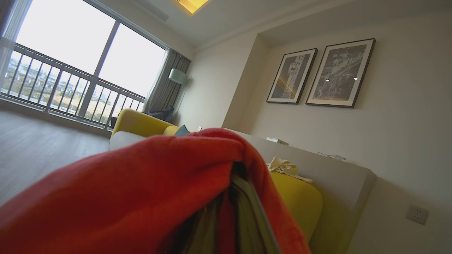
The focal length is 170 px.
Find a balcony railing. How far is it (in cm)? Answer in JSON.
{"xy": [47, 84], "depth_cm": 240.0}
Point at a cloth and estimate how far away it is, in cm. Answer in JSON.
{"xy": [280, 165], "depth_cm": 105.4}
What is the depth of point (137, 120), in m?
2.279
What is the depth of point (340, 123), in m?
1.285
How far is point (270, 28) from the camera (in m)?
1.910
